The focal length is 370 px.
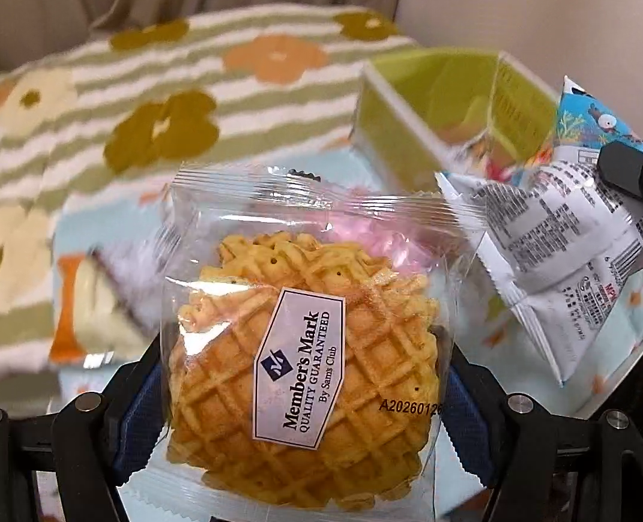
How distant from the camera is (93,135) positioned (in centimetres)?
69.3

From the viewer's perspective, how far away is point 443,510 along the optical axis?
251 millimetres

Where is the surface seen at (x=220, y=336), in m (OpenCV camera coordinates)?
(-0.026, 0.020, 0.093)

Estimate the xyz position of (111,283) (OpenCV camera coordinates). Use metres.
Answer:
(-0.179, 0.022, 0.280)

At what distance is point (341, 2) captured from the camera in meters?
1.304

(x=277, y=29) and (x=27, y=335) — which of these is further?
(x=277, y=29)

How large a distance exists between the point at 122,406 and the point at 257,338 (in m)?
0.039

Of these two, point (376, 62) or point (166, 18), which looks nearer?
point (376, 62)

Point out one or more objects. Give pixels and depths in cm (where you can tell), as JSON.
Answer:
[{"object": "green-striped flowered blanket", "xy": [5, 153], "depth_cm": 64.1}, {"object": "clear wrapper", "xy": [305, 338]}]

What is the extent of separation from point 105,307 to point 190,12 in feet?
4.476

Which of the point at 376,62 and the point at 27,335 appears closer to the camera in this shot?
the point at 376,62

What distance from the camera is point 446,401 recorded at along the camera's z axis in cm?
9.6

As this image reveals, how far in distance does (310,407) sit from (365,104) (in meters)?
0.388

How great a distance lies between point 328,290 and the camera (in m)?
0.098

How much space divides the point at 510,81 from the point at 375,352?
20.75 inches

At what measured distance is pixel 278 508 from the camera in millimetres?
90

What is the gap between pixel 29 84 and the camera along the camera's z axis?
742 mm

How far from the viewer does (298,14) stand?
1.072m
